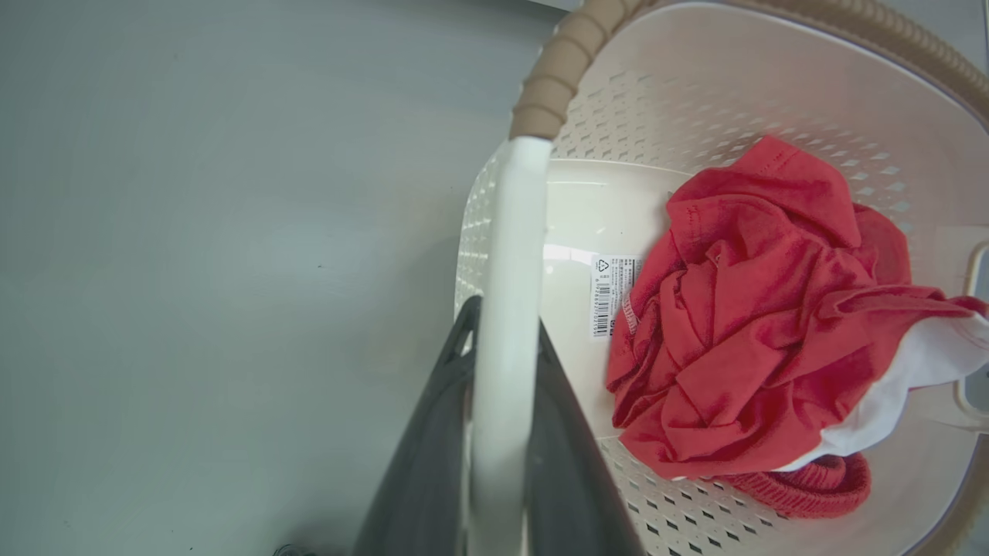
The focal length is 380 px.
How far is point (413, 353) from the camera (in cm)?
40.2
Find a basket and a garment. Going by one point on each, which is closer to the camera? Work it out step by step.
Basket: pixel (695, 89), depth: about 15.9 cm
Garment: pixel (774, 306), depth: about 18.8 cm
Depths: 15.9 < 18.8
Closer: basket
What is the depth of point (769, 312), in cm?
18.8
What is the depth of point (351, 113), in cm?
37.0
